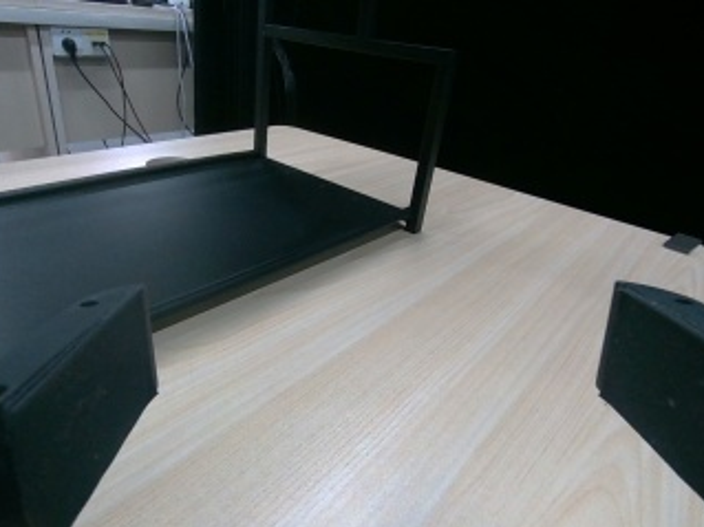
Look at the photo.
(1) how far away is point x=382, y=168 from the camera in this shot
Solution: 0.565 m
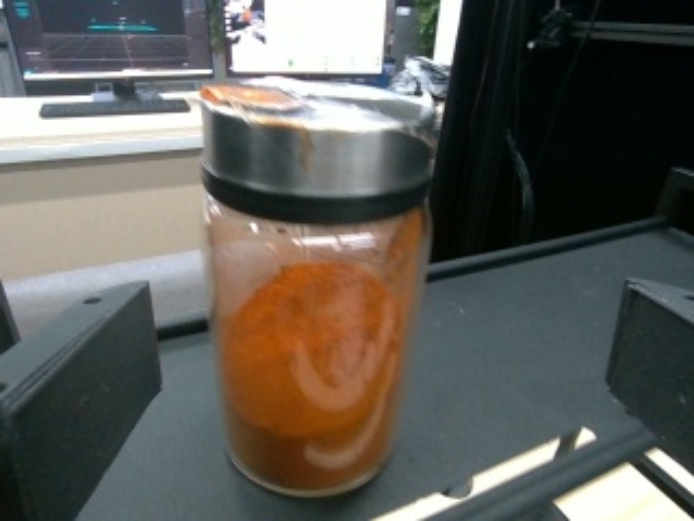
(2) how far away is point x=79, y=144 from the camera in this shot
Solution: 1.257 m
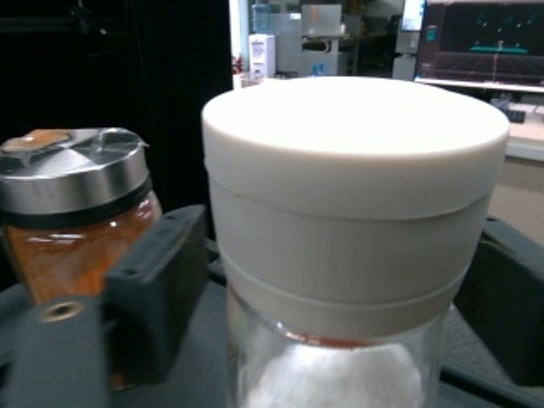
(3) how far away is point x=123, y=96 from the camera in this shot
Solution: 1.282 m
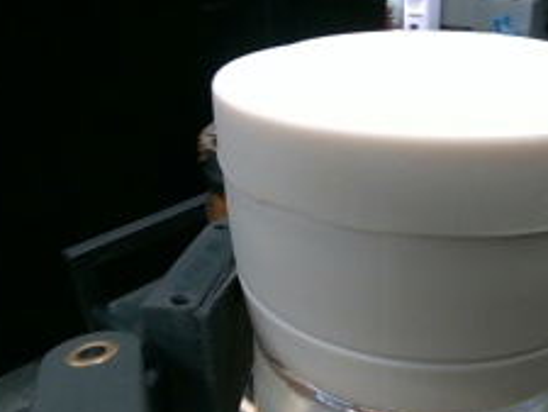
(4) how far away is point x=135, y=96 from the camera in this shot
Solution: 1.382 m
